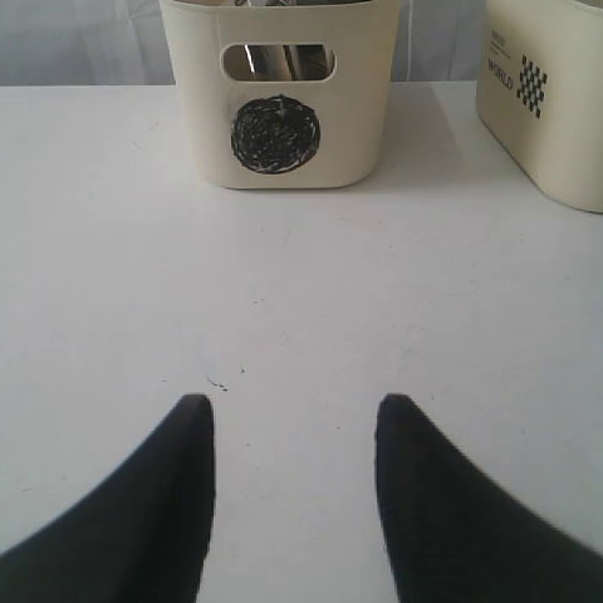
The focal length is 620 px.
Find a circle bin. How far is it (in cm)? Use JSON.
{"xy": [261, 135], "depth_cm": 46.1}
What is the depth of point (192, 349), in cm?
35.5
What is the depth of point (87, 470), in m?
0.291
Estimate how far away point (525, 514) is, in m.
0.079
